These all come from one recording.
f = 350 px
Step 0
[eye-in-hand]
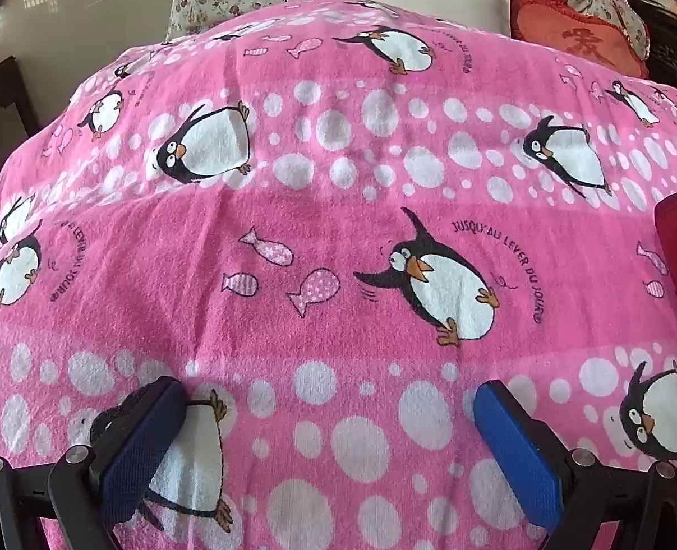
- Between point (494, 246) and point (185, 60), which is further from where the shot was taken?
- I think point (185, 60).
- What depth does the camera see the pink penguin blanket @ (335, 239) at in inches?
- About 5.2 in.
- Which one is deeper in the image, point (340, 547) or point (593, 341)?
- Point (593, 341) lies farther out.
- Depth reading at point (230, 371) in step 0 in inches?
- Estimated at 3.9 in.
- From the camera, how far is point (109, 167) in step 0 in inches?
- Maybe 6.3 in.
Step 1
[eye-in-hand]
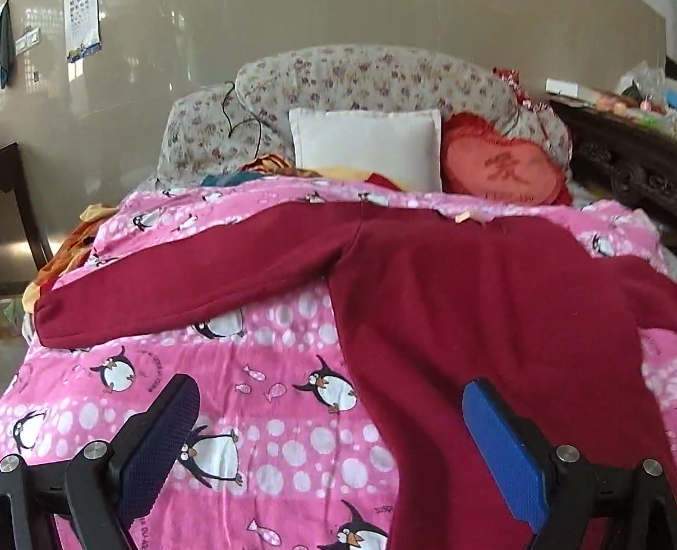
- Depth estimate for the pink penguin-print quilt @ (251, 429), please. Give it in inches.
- I'd say 9.4 in.
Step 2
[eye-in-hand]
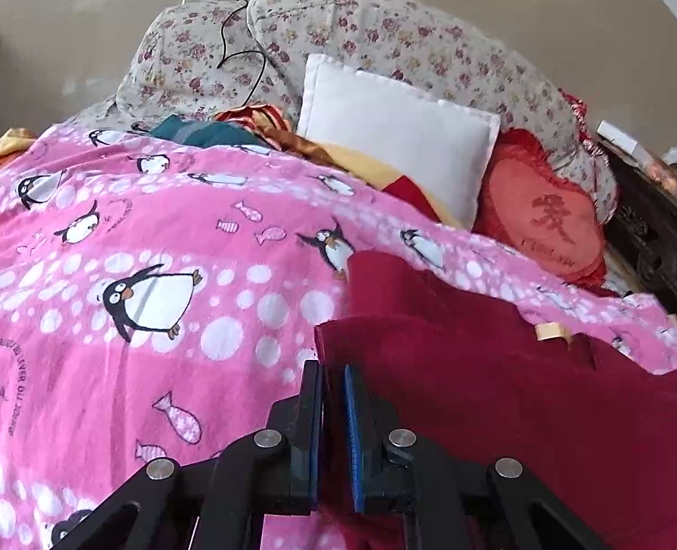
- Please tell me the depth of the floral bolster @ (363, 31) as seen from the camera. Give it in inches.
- Maybe 22.9 in.
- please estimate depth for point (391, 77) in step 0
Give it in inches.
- I'd estimate 6.0 in.
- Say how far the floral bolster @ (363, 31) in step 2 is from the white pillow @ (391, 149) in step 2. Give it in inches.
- Around 11.3 in.
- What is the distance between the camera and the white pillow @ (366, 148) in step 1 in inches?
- Roughly 32.3 in.
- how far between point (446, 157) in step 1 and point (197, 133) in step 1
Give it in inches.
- About 28.1 in apart.
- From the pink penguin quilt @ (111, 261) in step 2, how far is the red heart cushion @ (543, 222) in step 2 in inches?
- Looks like 29.7 in.
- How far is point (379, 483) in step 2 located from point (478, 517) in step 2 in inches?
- Looks like 1.0 in.
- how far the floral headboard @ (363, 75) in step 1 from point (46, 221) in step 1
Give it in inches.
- ~61.3 in
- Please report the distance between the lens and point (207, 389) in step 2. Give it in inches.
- Roughly 5.1 in from the viewpoint.
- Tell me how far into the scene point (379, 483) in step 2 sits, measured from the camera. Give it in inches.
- The depth is 2.6 in.
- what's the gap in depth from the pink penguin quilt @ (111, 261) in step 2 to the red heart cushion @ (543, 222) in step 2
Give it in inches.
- The red heart cushion @ (543, 222) in step 2 is 18.9 in farther back.
